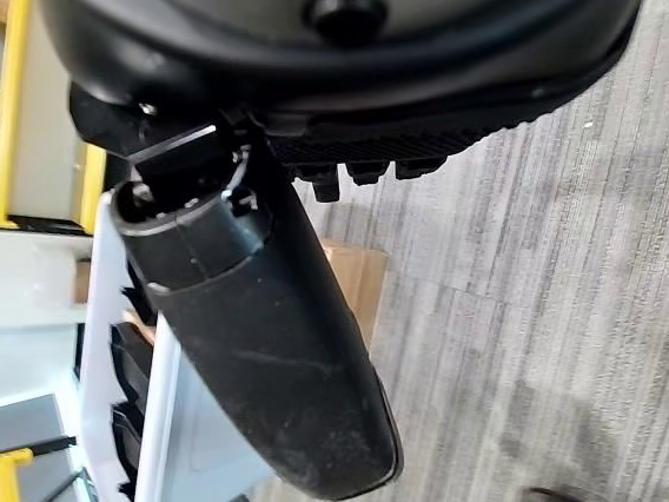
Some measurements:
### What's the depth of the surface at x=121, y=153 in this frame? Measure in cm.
Somewhere near 6.3 centimetres.

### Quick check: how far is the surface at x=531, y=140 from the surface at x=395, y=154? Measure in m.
About 0.646 metres, straight-line.

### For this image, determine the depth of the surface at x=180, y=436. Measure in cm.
About 47.0 centimetres.

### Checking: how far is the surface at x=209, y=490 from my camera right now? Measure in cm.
About 53.8 centimetres.

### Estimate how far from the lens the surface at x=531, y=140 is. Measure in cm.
Estimated at 61.0 centimetres.

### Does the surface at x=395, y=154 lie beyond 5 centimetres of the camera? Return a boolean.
true

